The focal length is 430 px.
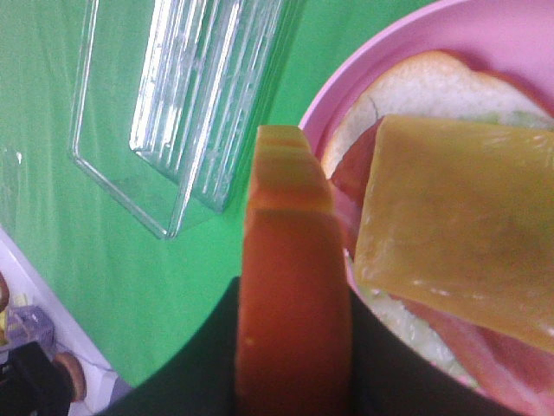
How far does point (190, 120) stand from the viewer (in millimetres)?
327

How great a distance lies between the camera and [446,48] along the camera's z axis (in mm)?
194

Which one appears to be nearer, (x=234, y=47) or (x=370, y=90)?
(x=370, y=90)

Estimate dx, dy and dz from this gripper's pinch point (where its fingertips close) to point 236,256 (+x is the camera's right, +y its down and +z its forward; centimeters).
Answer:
(-3.0, 1.5, 19.4)

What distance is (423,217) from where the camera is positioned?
19.0 cm

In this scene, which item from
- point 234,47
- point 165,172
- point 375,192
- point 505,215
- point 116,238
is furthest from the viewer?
point 116,238

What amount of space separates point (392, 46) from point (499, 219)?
90 mm

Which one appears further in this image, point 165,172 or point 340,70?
point 165,172

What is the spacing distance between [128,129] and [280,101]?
6.36 inches

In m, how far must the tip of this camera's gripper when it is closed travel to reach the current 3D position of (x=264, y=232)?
0.046

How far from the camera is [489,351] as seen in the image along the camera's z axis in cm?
18.4

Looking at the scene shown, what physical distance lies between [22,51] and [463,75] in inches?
18.34

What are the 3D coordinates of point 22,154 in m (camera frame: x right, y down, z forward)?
(-0.294, -0.044, 0.504)

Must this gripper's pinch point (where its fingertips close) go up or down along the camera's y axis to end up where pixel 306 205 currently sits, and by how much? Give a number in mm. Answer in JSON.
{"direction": "up", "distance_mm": 29}

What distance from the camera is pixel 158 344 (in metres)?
0.387

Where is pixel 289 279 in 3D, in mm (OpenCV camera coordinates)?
(2, 15, 75)

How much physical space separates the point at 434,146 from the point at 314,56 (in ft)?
0.340

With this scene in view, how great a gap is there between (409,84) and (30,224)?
47.7 centimetres

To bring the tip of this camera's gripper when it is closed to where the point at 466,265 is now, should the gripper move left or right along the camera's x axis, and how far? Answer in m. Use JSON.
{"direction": "right", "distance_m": 0.079}

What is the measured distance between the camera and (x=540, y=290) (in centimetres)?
16.7

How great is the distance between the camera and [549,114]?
0.559 feet

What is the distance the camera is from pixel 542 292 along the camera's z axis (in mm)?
167

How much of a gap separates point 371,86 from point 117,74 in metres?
0.245

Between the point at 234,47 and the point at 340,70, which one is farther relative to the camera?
the point at 234,47

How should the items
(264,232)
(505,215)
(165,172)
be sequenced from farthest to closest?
(165,172) > (505,215) > (264,232)

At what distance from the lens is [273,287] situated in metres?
0.075

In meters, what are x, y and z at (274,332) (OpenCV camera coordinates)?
(0.000, 0.023, 0.072)
